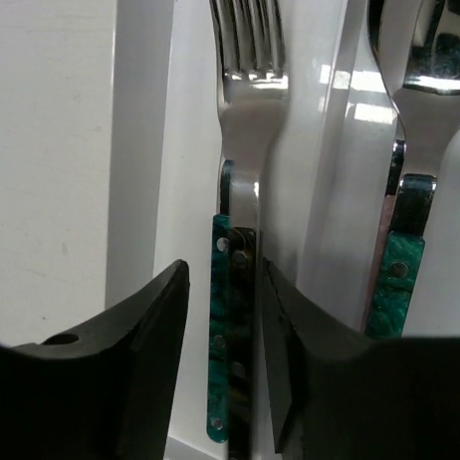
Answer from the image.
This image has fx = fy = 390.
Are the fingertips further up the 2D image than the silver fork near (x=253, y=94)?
no
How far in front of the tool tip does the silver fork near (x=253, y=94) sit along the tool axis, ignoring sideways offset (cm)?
5.3
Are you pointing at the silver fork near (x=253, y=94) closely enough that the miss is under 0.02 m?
no
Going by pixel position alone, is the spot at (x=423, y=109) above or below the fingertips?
above
